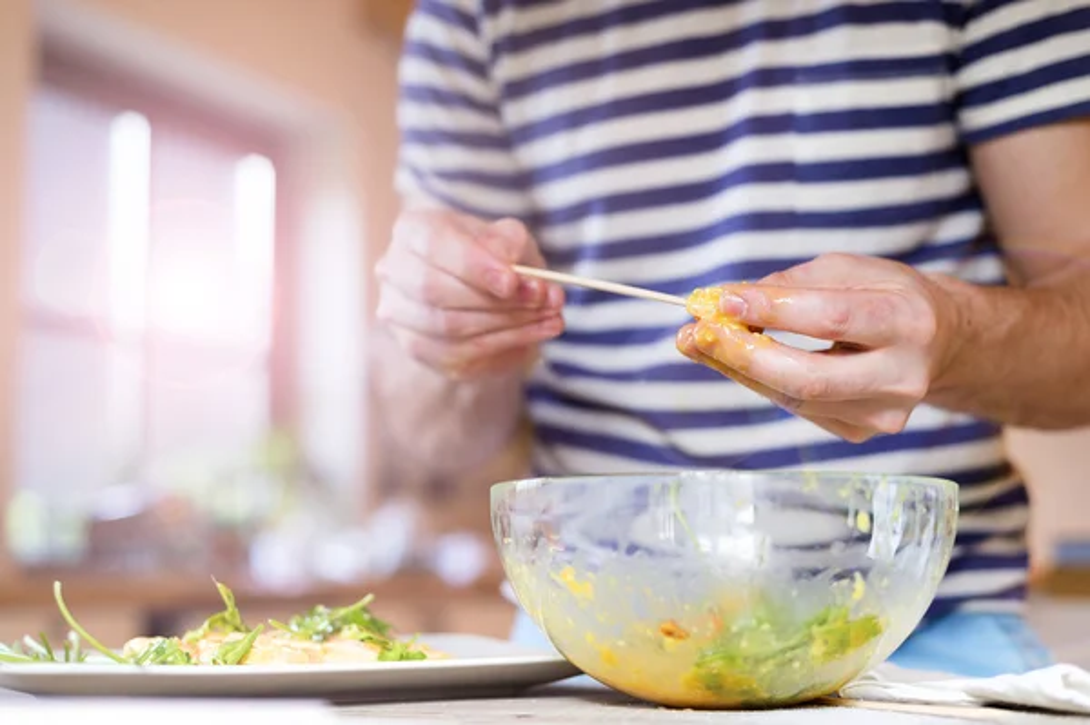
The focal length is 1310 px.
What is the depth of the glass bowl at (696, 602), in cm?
51.0
